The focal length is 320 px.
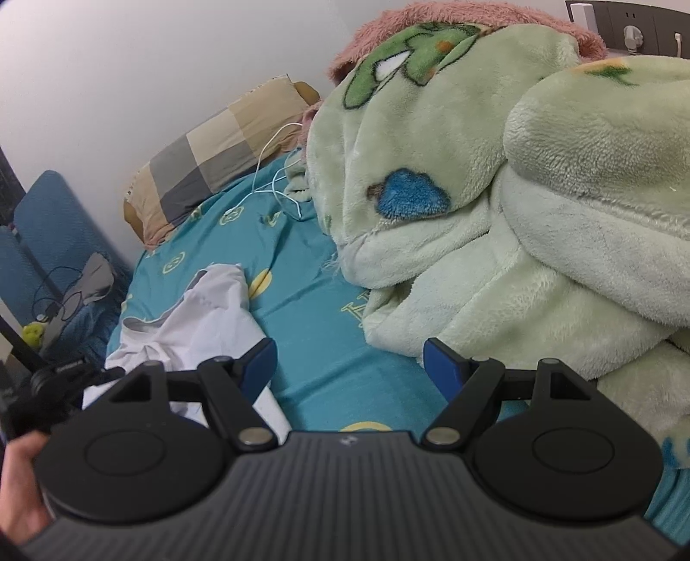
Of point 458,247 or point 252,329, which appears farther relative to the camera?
point 252,329

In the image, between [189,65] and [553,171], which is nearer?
[553,171]

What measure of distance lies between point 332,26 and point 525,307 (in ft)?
4.253

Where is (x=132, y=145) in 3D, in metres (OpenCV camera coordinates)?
(-0.844, -0.467, 0.962)

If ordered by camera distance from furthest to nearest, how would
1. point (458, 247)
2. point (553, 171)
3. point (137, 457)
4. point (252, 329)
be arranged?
point (252, 329)
point (458, 247)
point (553, 171)
point (137, 457)

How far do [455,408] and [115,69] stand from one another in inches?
55.10

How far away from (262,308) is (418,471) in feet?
1.337

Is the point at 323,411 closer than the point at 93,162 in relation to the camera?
Yes

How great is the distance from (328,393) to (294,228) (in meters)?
0.369

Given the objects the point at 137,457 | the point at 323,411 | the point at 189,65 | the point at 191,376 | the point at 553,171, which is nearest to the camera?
the point at 137,457

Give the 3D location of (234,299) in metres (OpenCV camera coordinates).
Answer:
(-0.167, 0.046, 0.438)

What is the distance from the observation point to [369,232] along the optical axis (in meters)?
0.274

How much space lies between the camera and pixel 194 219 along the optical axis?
2.690ft

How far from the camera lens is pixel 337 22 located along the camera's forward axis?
1.003m

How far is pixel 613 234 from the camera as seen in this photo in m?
0.123

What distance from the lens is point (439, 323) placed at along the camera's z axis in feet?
0.686

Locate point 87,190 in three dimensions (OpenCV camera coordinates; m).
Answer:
(-1.089, -0.316, 0.968)

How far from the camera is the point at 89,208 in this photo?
3.297 feet

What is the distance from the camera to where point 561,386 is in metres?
0.076

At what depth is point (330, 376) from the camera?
0.307 m

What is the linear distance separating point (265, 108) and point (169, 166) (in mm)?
371

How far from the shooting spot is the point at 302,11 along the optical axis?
0.937 meters

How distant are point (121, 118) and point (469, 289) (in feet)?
4.311
